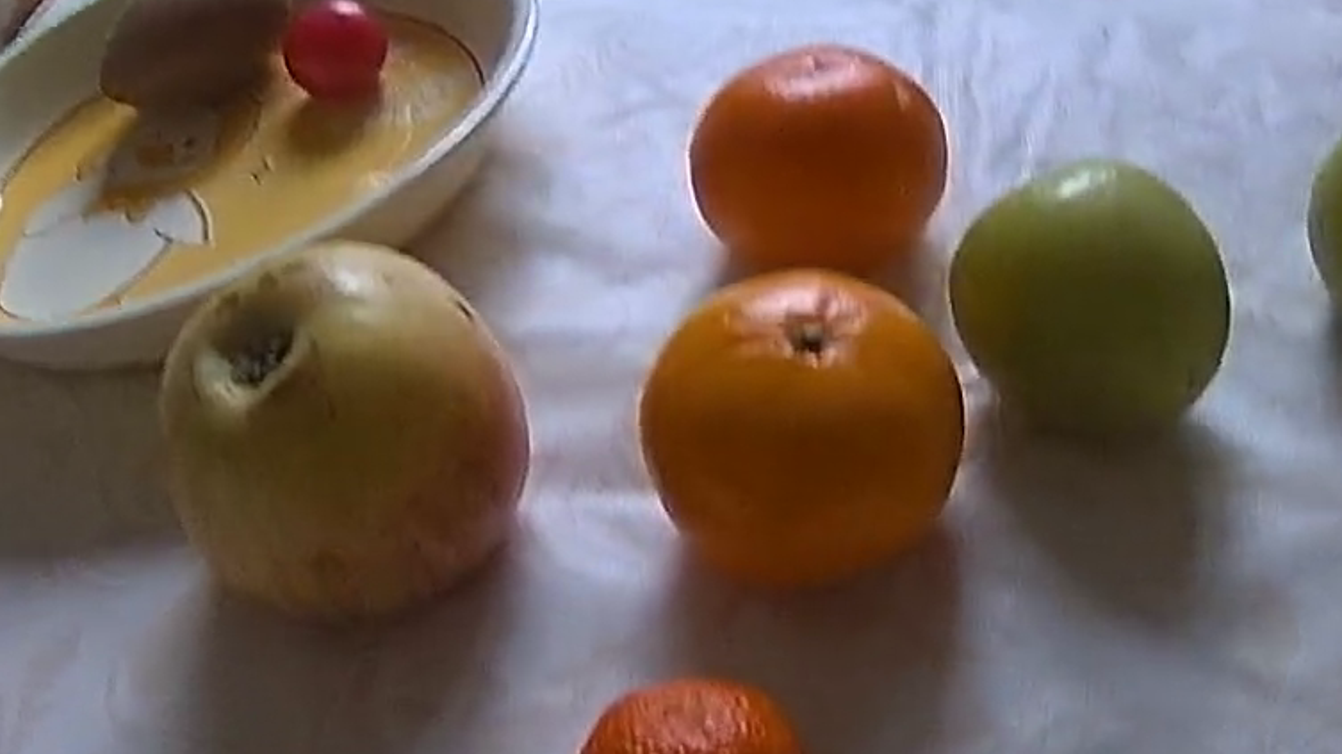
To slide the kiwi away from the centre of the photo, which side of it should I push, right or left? right
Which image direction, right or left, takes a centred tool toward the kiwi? left
